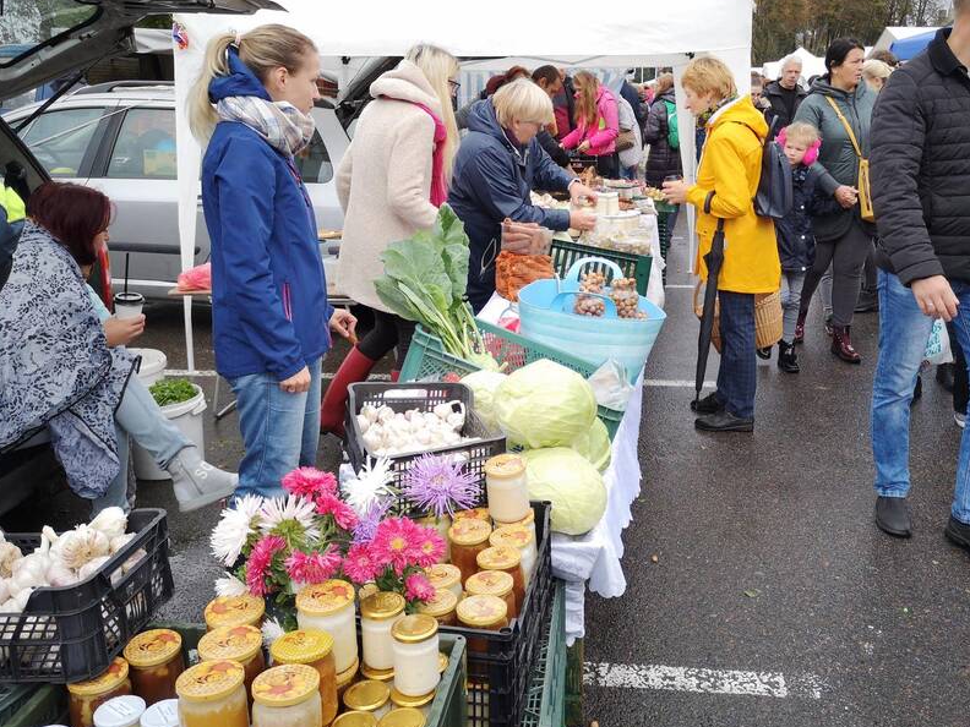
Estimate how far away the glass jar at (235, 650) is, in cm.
143.4
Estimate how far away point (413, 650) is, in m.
1.46
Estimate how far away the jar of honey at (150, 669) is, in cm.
158.7
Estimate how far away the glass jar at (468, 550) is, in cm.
190.7
